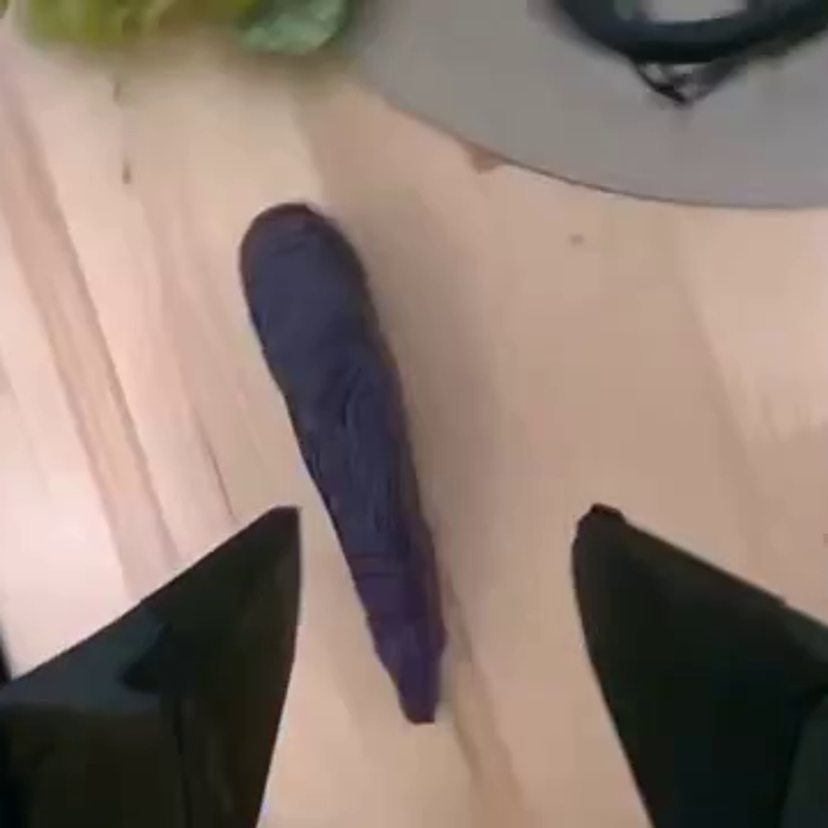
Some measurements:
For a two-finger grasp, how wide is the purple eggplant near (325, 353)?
About 2.9 centimeters, judging by the image.
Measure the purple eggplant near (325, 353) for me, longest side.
That's around 16.0 centimeters.
